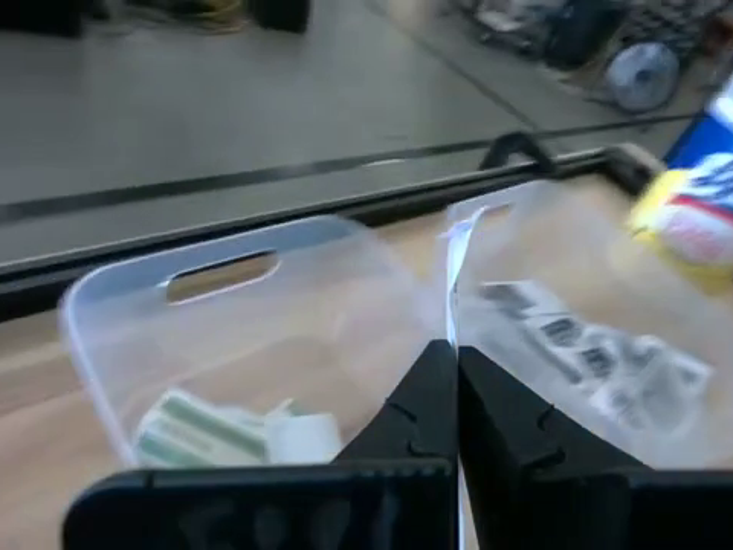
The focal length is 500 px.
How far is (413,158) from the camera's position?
2.373 meters

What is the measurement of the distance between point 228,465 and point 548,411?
7.29 inches

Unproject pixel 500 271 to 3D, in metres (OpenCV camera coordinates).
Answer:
(0.111, -0.003, 0.400)

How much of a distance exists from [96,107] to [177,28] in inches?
36.56

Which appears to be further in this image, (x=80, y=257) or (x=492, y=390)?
(x=80, y=257)

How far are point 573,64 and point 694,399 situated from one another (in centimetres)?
399.9

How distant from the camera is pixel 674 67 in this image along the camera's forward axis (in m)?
3.269

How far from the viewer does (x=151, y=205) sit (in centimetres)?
168.8

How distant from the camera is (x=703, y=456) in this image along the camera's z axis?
287mm

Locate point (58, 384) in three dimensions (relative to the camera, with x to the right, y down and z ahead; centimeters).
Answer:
(-14.4, 5.2, 24.7)

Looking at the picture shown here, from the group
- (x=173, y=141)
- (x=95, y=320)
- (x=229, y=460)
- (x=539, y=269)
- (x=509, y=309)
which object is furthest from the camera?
(x=173, y=141)

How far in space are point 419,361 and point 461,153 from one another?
2.577 meters

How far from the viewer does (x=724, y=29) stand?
325.3 centimetres

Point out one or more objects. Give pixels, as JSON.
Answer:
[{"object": "thin white strip", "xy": [455, 283]}]

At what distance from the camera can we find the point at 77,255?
0.283m

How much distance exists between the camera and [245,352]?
284mm

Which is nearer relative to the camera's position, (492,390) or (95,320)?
(492,390)

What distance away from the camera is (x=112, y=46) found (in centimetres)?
232.4
